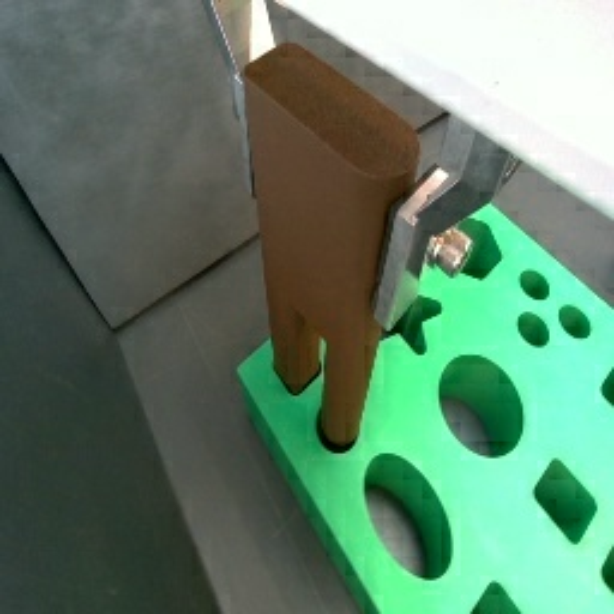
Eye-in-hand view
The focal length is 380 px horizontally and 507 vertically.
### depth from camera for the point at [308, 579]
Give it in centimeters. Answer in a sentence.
The z-distance from the camera to the point at [308, 579] is 23.6 centimeters.

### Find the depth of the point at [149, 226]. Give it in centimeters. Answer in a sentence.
The camera is separated from the point at [149, 226] by 31.8 centimeters.

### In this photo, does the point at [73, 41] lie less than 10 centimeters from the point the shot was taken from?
No.

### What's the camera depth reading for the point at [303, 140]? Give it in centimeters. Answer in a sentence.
The z-distance from the camera to the point at [303, 140] is 12.2 centimeters.

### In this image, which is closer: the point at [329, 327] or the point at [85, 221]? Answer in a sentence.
When the point at [329, 327] and the point at [85, 221] are compared by distance to the camera, the closer is the point at [329, 327].

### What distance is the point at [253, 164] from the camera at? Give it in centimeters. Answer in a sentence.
The point at [253, 164] is at a depth of 15.4 centimeters.

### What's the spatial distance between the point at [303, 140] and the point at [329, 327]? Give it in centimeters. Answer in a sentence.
The straight-line distance between the point at [303, 140] and the point at [329, 327] is 6.7 centimeters.

